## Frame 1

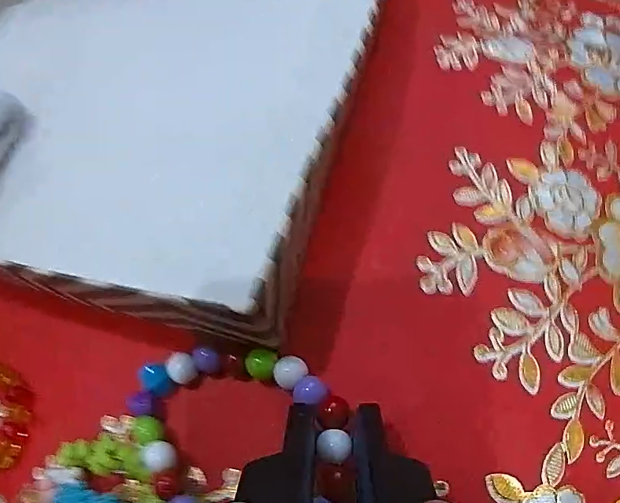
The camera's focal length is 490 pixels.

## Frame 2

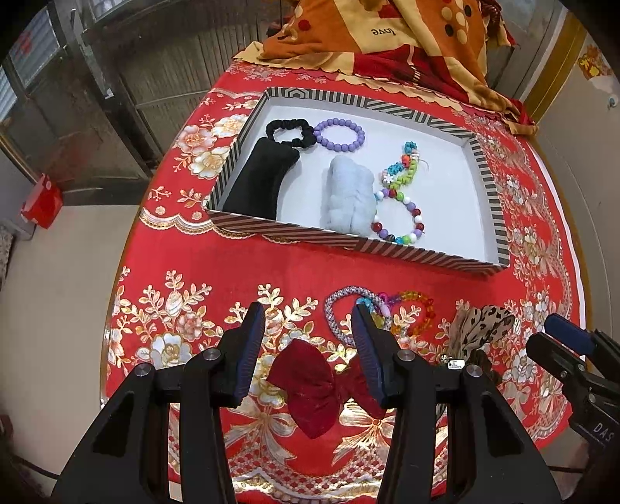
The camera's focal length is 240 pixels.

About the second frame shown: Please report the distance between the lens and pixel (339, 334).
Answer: 200 mm
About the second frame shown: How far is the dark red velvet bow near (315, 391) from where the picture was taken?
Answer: 170 mm
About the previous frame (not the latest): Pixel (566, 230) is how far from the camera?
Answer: 152 mm
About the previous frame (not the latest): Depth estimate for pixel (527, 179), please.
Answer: 164 mm
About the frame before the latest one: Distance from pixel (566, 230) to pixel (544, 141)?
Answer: 41 mm
